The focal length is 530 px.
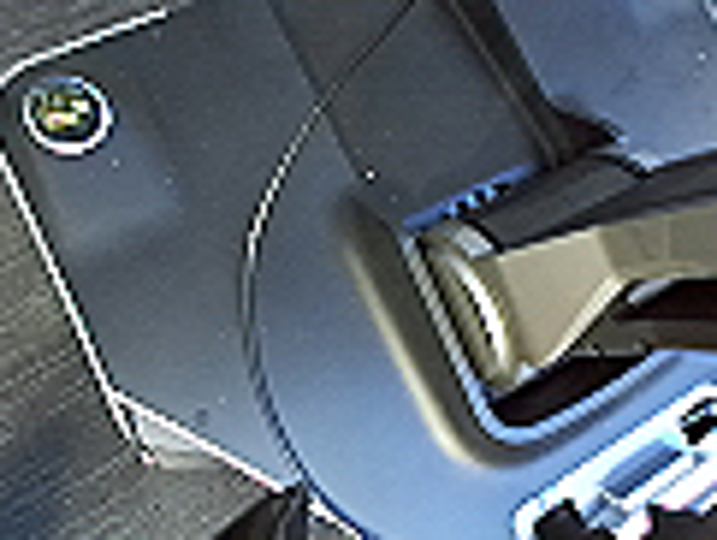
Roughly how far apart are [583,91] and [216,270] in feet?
1.187

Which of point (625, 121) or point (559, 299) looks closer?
point (559, 299)

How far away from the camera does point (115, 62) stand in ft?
1.318

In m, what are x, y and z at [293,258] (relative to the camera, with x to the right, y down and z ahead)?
(-0.049, -0.009, 0.401)

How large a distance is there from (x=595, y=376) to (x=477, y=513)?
144 millimetres

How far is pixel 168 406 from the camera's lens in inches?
14.56

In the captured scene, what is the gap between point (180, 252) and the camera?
388 mm

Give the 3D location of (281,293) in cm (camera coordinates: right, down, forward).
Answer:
(-5.7, 1.8, 39.5)

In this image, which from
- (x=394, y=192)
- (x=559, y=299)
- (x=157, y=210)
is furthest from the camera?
(x=394, y=192)

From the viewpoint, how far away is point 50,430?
1.987 feet

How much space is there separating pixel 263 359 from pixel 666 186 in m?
0.279

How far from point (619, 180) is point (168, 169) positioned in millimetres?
321

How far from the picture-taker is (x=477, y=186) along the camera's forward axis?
47.0 cm

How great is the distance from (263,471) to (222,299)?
4.94 inches

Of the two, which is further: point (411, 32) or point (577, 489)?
point (411, 32)

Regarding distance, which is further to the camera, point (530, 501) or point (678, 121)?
point (678, 121)

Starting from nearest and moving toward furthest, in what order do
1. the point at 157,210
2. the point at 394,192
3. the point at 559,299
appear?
the point at 559,299 → the point at 157,210 → the point at 394,192

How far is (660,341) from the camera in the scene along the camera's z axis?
0.253 metres

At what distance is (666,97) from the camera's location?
1.649ft

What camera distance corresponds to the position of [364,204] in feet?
1.364

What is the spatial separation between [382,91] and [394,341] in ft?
0.749

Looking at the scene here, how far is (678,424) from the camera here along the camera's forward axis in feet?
1.440

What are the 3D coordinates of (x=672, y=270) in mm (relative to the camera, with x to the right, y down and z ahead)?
(134, 0, 222)
